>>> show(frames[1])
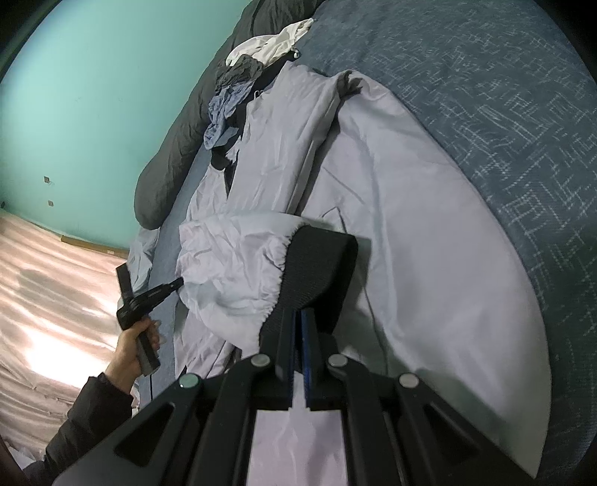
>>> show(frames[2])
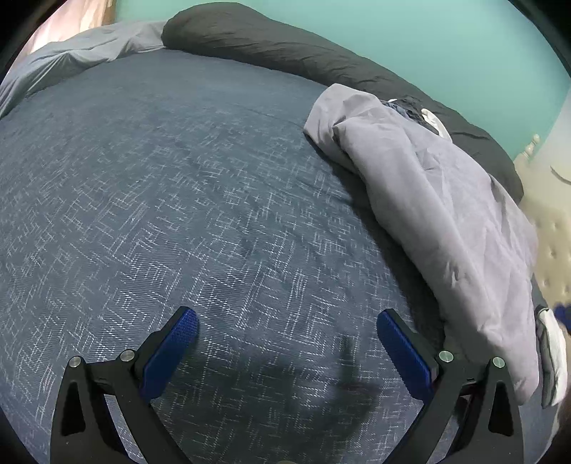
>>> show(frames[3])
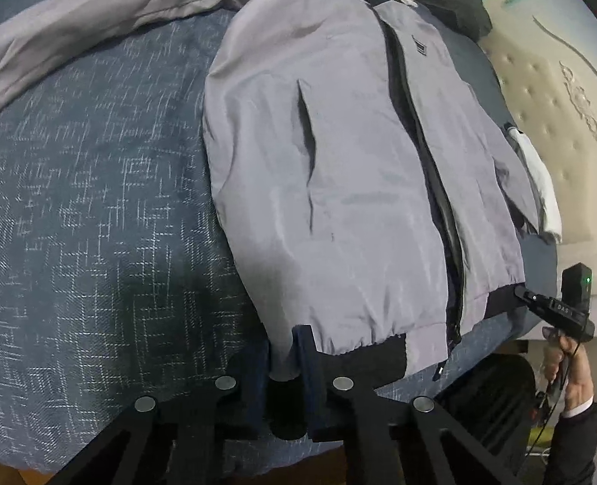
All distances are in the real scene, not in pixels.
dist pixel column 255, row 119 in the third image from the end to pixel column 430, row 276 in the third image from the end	39 centimeters
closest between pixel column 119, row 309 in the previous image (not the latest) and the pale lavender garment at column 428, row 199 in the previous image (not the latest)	pixel column 119, row 309 in the previous image (not the latest)
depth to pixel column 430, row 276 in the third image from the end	9 centimeters
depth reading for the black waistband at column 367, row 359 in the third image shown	15 centimeters
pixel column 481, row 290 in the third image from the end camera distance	7 centimeters
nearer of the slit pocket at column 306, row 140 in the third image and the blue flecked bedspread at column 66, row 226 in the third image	the blue flecked bedspread
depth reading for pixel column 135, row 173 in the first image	116 centimeters
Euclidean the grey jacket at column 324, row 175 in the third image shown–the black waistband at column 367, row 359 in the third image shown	12 centimeters
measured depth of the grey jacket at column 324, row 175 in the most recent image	17 centimeters
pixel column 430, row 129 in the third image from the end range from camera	12 centimeters
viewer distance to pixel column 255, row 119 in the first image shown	35 centimeters
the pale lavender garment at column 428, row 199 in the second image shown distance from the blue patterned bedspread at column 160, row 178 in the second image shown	25 centimeters
